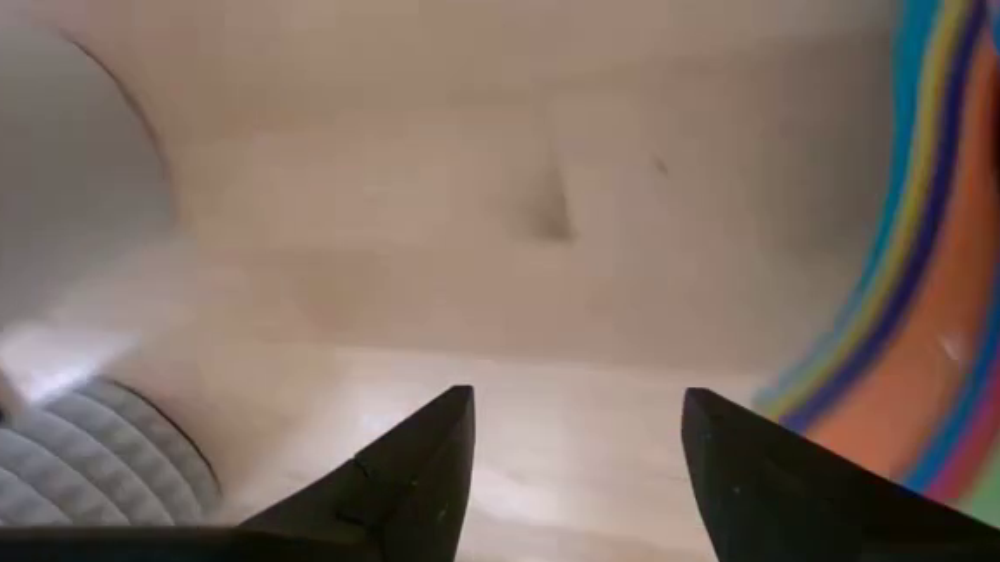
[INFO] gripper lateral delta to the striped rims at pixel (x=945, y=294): right: 9.4 cm
